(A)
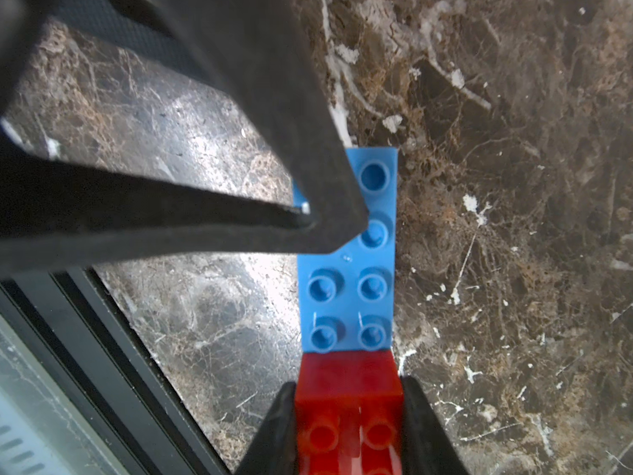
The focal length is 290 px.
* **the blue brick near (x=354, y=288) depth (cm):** 9.3
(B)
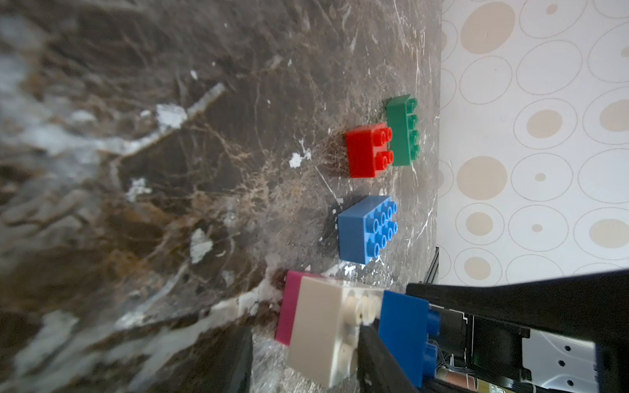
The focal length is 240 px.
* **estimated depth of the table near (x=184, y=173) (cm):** 7.6
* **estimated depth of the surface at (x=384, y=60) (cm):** 24.7
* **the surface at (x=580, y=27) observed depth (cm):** 54.9
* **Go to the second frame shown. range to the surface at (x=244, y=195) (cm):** 9.8
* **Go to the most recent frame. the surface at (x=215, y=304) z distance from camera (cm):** 8.7
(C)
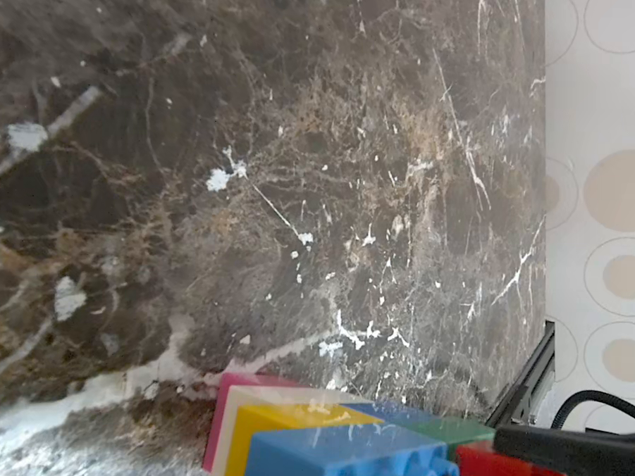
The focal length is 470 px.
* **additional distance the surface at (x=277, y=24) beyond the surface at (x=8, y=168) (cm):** 8.2
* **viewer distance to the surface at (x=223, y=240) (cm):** 16.8
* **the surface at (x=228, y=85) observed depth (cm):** 16.9
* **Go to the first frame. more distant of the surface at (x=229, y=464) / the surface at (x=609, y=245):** surface at (x=229, y=464)
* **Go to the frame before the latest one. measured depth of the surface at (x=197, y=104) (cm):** 7.9
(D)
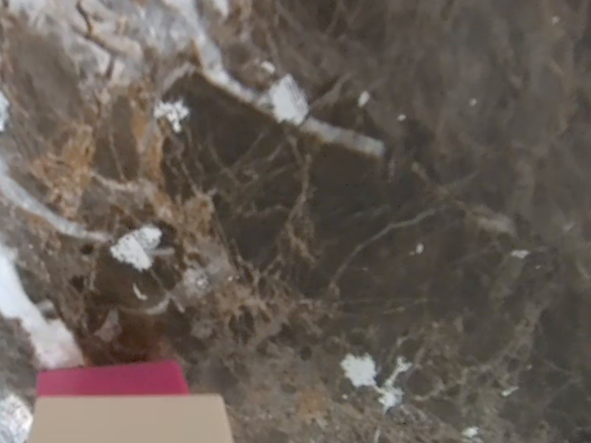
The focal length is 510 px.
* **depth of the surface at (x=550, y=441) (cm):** 16.7
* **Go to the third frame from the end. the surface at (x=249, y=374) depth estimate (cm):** 8.9
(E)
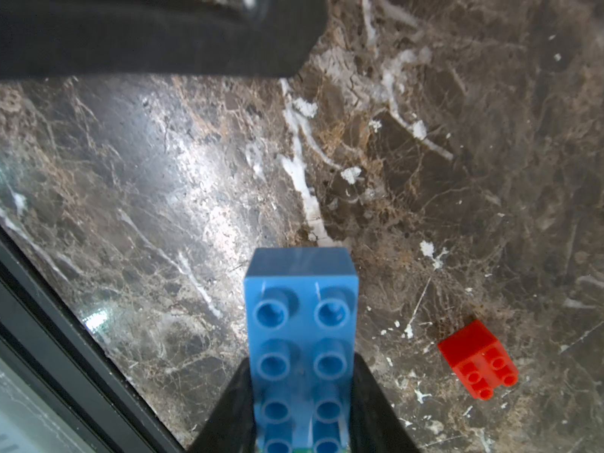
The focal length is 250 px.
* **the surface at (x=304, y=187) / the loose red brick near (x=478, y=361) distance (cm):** 14.5
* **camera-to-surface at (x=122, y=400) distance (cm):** 18.2
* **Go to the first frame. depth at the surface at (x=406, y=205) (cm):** 16.1
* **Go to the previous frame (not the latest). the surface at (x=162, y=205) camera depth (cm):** 10.1
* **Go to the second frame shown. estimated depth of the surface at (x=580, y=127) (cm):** 56.1
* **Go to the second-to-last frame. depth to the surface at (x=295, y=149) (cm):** 11.0
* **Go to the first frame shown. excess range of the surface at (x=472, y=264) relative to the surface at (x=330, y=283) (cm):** 7.7
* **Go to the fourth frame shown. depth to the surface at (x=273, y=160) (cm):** 10.9
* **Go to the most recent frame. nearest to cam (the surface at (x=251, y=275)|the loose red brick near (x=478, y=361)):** surface at (x=251, y=275)
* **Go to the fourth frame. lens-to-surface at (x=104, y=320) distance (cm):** 10.2
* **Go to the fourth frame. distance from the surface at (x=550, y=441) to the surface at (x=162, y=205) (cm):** 13.0
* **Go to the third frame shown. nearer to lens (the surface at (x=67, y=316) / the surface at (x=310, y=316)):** surface at (x=67, y=316)
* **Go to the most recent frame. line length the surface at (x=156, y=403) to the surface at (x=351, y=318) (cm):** 19.2
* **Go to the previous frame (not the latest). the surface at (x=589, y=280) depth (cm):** 15.3
